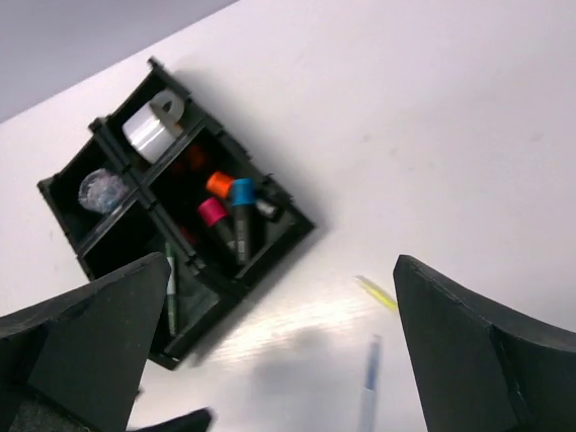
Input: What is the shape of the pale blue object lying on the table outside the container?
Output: It is long and thin, like a stick.
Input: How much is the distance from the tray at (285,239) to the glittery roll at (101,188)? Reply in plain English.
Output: distance from the tray at (285,239) to the glittery roll at (101,188) is roughly 27.9 centimeters
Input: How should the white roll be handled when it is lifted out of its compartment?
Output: Grip it gently by its sides.
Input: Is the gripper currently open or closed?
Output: The gripper is open.
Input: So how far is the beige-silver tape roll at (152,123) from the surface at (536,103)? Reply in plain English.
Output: Measured point to point, the beige-silver tape roll at (152,123) and the surface at (536,103) are 43.6 centimeters apart.
